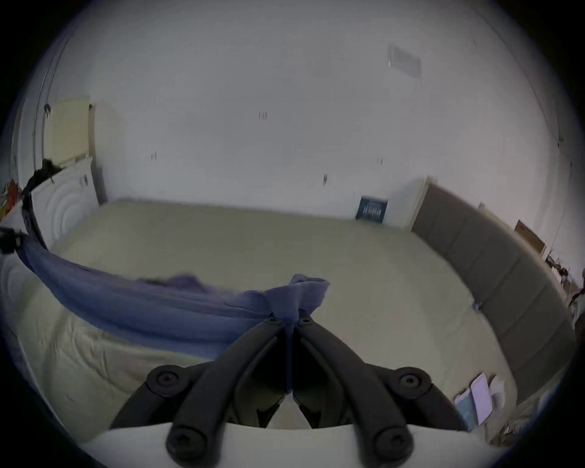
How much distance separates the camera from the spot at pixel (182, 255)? roughly 45.2 centimeters
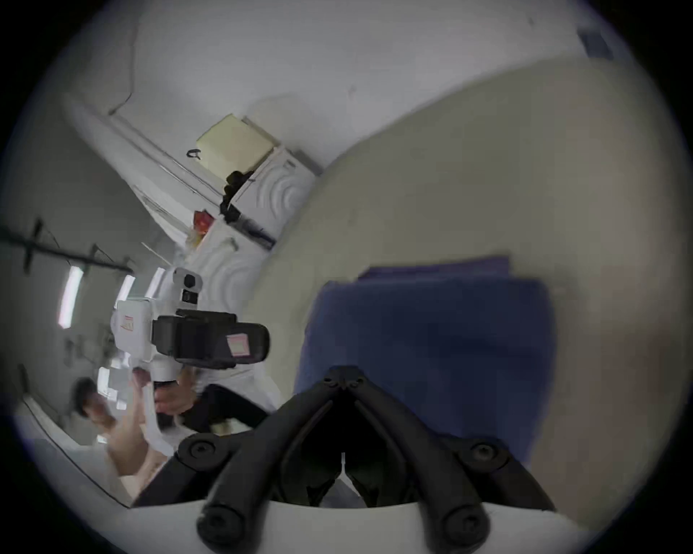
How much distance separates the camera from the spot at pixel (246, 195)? roughly 98.8 centimeters
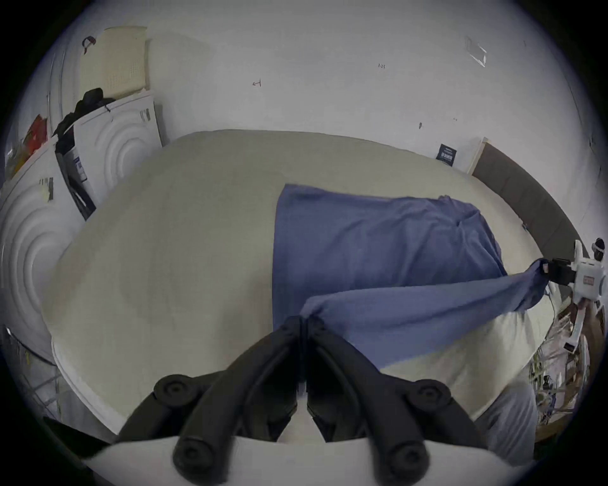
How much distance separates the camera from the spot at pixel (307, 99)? roughly 75.0 centimeters
